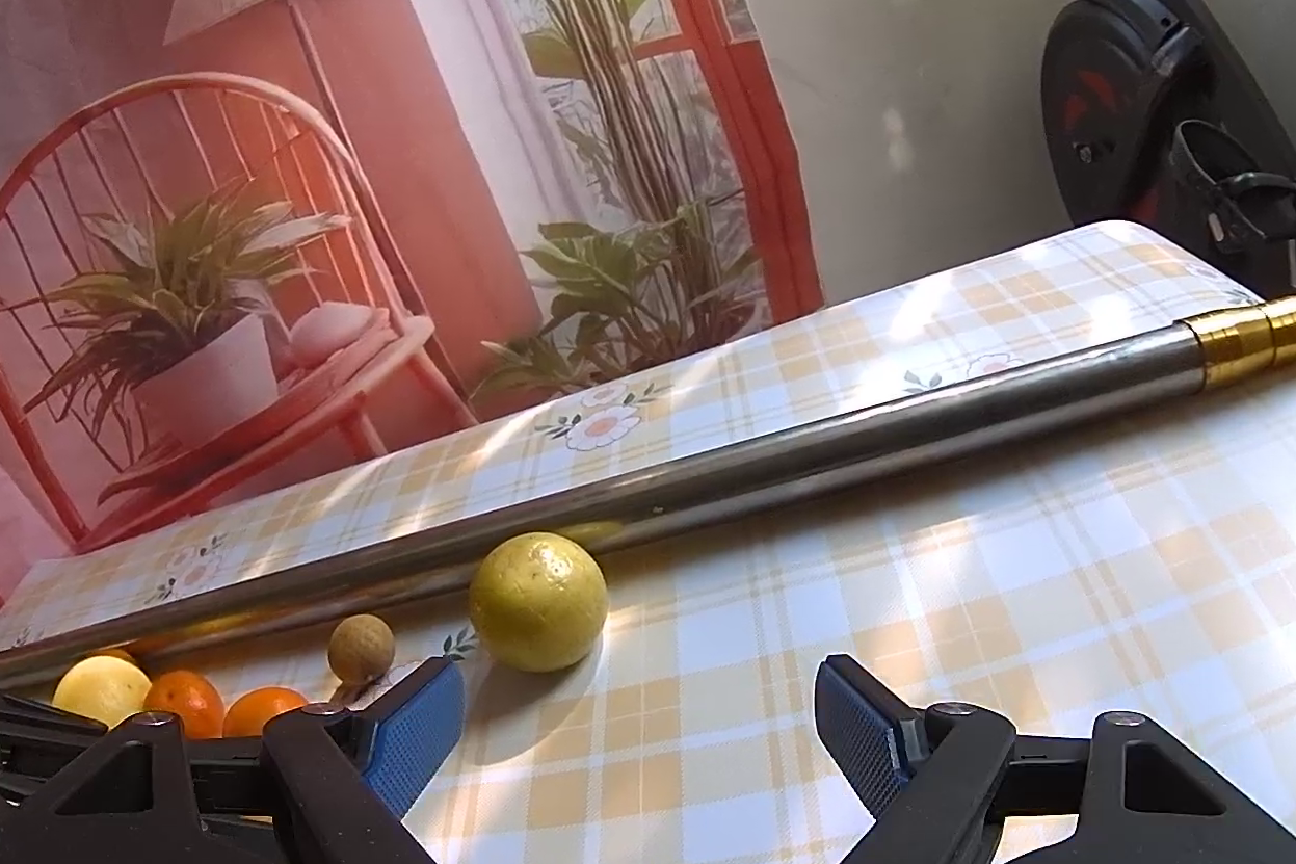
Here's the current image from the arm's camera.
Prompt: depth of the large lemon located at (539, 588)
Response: 24.6 cm

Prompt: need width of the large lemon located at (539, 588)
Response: 4.7 cm

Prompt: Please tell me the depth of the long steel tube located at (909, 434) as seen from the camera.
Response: 26.4 cm

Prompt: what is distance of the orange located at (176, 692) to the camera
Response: 27.7 cm

